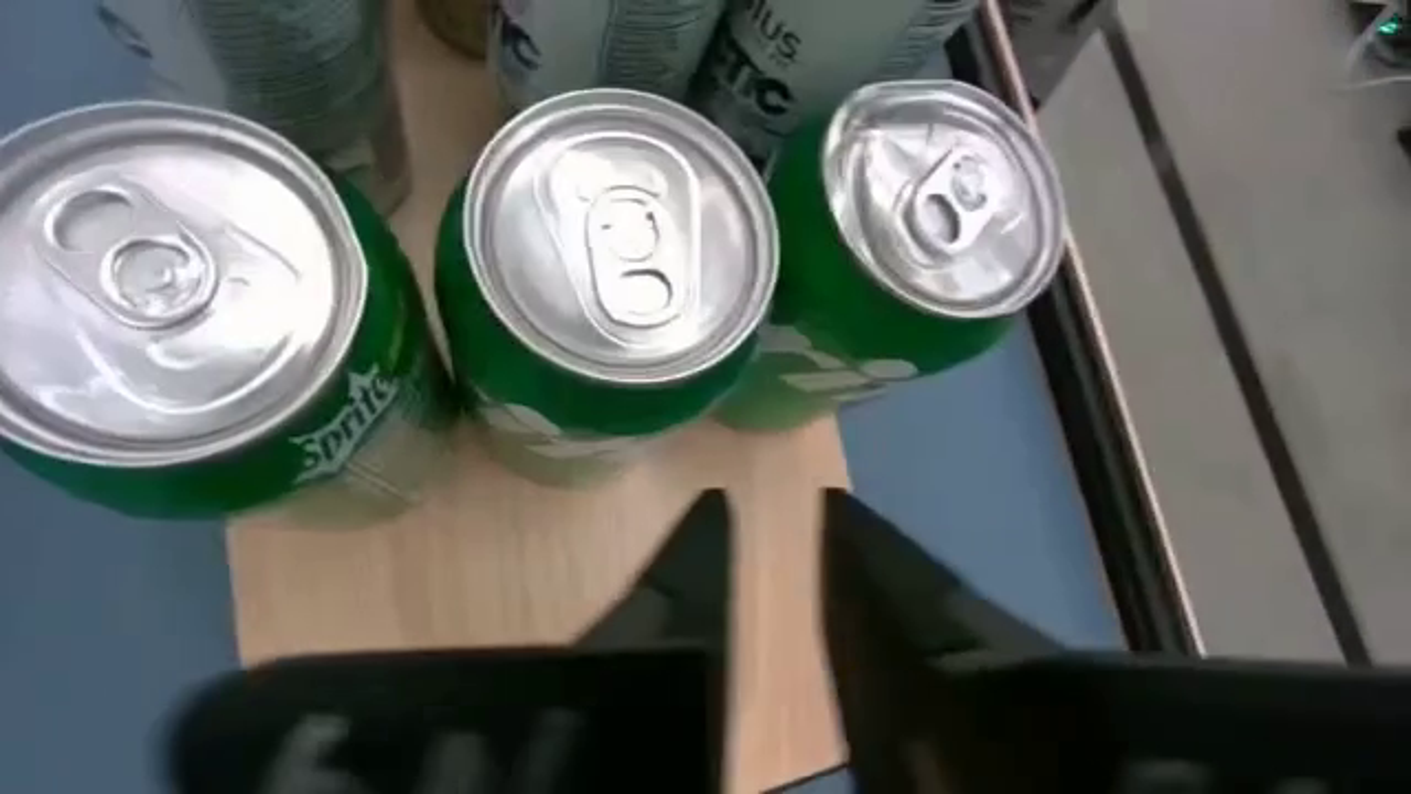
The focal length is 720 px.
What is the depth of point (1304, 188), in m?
1.698
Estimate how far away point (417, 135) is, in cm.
23.7
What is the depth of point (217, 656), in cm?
22.4
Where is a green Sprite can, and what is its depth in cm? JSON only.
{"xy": [223, 376], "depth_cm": 9.9}
